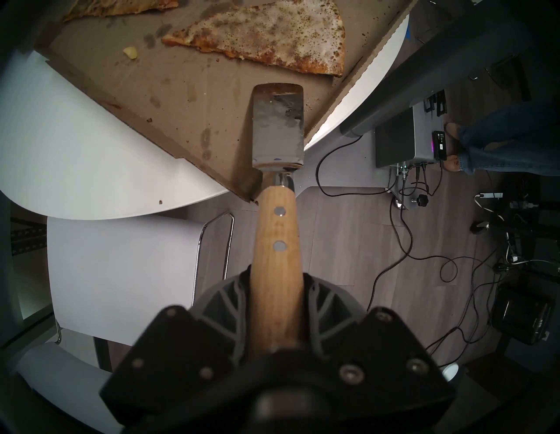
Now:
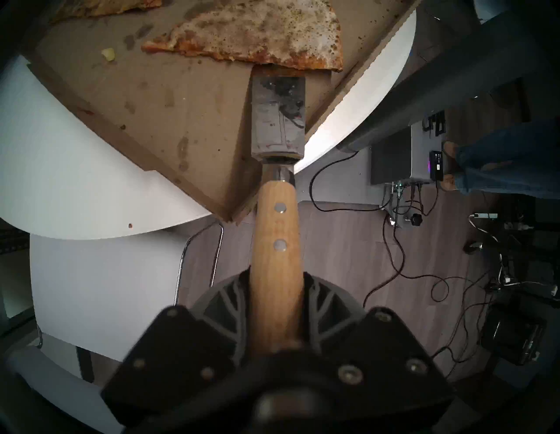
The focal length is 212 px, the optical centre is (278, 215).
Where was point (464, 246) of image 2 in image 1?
[471, 226]
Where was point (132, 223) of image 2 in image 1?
[162, 200]
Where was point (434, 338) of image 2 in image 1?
[444, 319]
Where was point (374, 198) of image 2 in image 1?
[380, 181]
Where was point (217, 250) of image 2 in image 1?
[228, 240]
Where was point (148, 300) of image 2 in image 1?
[168, 284]
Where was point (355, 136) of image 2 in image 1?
[359, 120]
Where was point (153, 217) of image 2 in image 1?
[181, 194]
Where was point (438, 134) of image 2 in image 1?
[439, 114]
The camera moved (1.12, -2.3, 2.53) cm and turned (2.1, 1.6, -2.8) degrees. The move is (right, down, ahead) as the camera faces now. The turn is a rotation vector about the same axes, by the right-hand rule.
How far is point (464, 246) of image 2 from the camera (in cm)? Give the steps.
In image 1: (471, 226)
Lens distortion: too large to triangulate
Depth by eye: about 116.0 cm
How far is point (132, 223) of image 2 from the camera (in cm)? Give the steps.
In image 1: (162, 200)
Lens distortion: too large to triangulate
Depth by eye: about 20.0 cm
